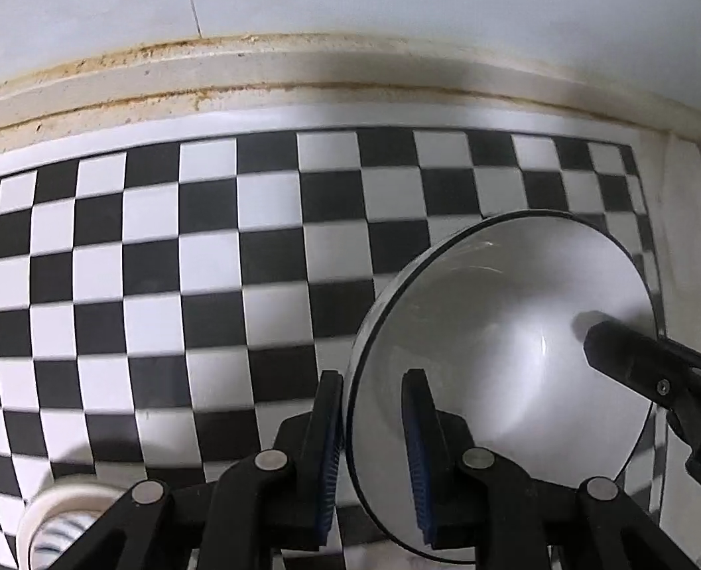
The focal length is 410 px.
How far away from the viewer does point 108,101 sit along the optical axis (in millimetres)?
256

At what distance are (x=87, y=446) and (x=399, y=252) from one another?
26.2 centimetres

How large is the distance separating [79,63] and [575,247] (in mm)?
335

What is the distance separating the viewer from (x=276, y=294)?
26.0 centimetres

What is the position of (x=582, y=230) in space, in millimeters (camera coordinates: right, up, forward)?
(82, 19, 127)

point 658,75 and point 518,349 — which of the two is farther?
point 658,75

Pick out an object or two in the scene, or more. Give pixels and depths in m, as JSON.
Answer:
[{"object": "white bowl", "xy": [505, 356], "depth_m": 0.146}]

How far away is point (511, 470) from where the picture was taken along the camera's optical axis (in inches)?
2.76

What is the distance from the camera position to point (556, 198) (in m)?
0.300

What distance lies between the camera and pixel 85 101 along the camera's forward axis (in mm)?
250

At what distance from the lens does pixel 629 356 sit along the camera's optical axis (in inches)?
4.74

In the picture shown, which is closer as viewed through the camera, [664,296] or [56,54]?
[56,54]

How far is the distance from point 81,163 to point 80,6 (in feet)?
0.387

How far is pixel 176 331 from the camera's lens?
0.811 ft

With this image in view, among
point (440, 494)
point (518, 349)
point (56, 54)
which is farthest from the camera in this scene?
point (56, 54)

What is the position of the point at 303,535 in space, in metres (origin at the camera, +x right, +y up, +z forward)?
(-0.009, -0.046, 0.065)

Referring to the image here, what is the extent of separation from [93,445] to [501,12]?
423mm

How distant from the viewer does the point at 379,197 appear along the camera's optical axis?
27.7cm
